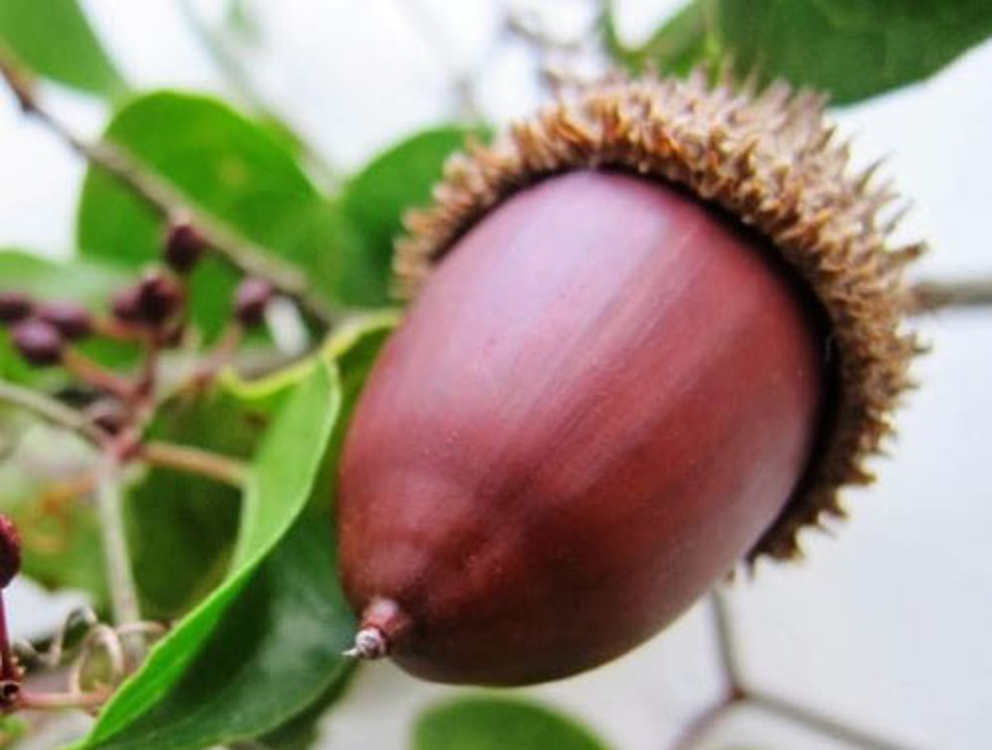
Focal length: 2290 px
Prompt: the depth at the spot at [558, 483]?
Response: 0.092 m

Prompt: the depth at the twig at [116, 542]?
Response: 0.107 m

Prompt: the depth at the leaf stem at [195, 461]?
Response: 0.116 m

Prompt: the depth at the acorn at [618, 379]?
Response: 0.094 m

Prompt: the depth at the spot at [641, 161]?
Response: 0.101 m

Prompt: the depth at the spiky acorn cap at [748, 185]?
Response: 0.099 m

